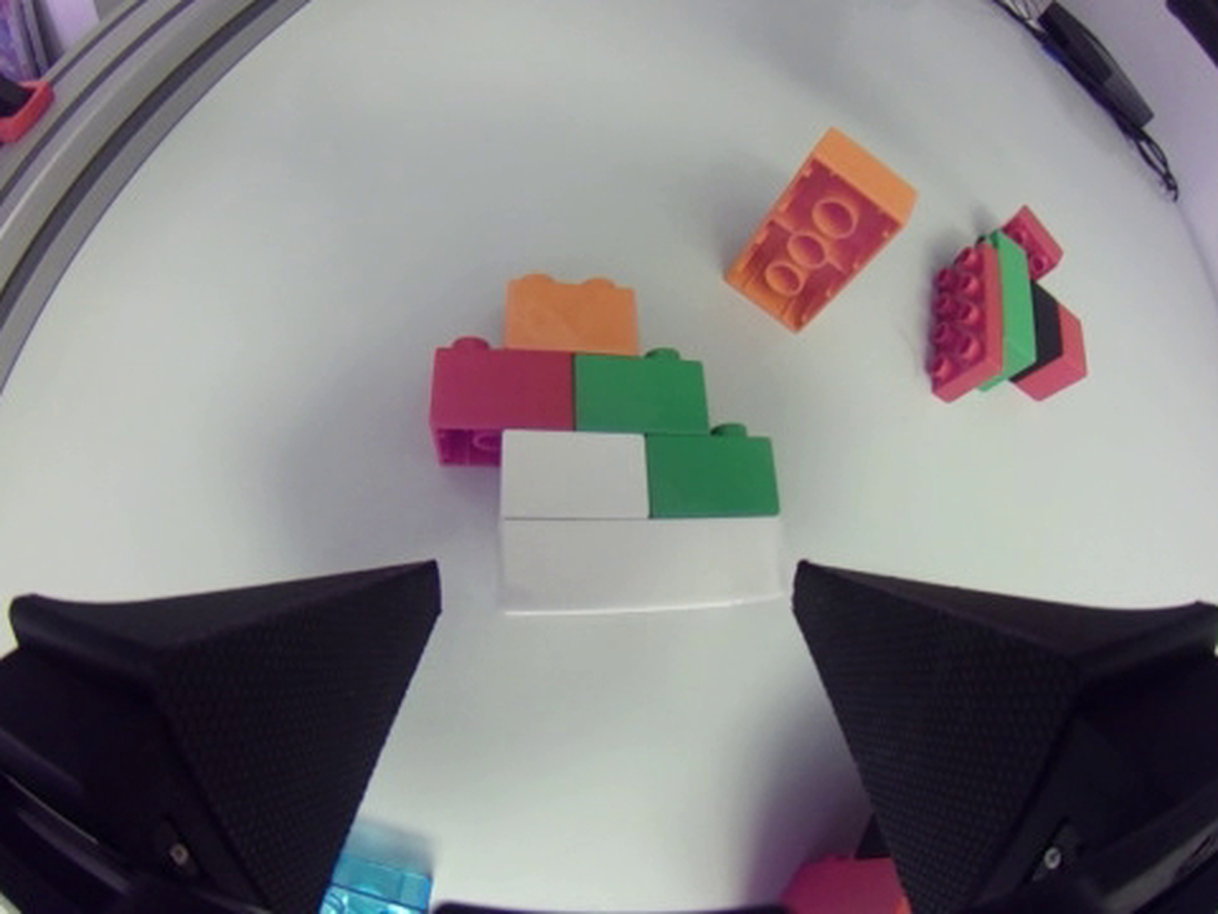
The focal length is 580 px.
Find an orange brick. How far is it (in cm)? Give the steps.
Location: (564, 316)
Endpoints: (505, 310), (634, 318)
Size in pixels = √((634 - 505)² + (318 - 310)²) = 129 px
True size ≈ 3.1 cm
Depth = focal length × true size / size in pixels = 580 × 3.1 / 129 = 13.9 cm
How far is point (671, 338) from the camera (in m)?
0.176
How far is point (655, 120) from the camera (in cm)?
21.1
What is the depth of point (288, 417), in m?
0.139
